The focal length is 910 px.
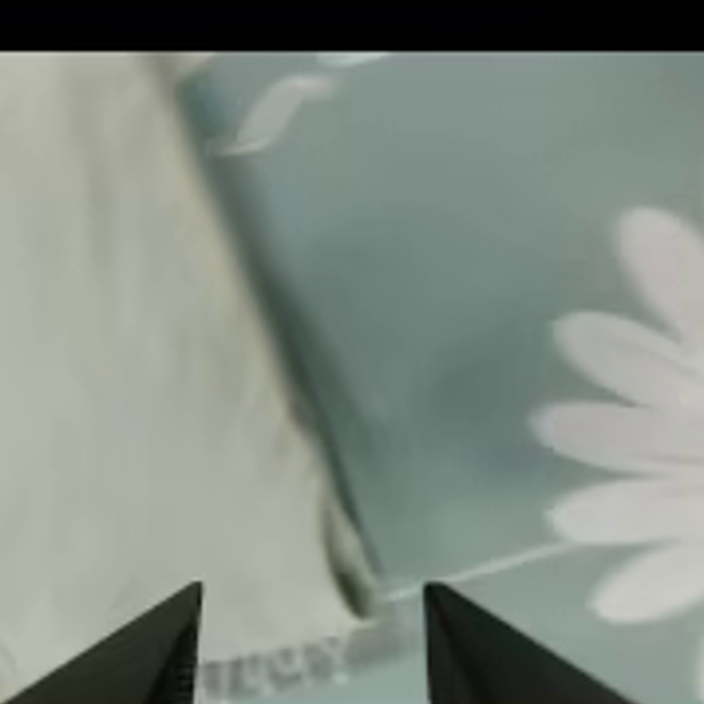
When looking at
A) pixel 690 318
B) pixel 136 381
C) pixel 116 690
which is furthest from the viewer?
pixel 136 381

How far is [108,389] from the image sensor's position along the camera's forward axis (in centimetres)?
26.8

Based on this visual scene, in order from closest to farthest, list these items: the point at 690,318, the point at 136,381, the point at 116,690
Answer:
the point at 116,690
the point at 690,318
the point at 136,381

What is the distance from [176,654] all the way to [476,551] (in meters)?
0.087

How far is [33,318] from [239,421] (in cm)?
7.9

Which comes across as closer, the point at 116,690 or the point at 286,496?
the point at 116,690

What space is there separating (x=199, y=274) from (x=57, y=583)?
13.5 cm

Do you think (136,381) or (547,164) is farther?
(136,381)

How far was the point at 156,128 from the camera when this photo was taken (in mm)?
236

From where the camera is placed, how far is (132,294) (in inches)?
9.98

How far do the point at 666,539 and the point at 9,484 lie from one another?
214mm

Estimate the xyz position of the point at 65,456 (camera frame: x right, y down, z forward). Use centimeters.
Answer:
(-9.2, 3.4, 28.6)

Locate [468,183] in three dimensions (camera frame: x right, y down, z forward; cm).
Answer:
(2.5, -3.5, 19.8)

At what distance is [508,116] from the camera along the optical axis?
0.625 feet

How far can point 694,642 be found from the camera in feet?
0.649

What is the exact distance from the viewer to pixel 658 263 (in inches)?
7.17

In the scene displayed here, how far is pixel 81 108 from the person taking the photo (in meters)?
0.248

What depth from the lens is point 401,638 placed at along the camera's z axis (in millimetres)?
239

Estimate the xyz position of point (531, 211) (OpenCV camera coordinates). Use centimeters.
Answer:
(3.7, -2.9, 19.2)

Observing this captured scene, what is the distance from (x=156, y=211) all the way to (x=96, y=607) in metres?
0.141

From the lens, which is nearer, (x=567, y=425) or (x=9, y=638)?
(x=567, y=425)

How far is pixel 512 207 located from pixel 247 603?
0.461 ft

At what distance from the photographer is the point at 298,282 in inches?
8.86
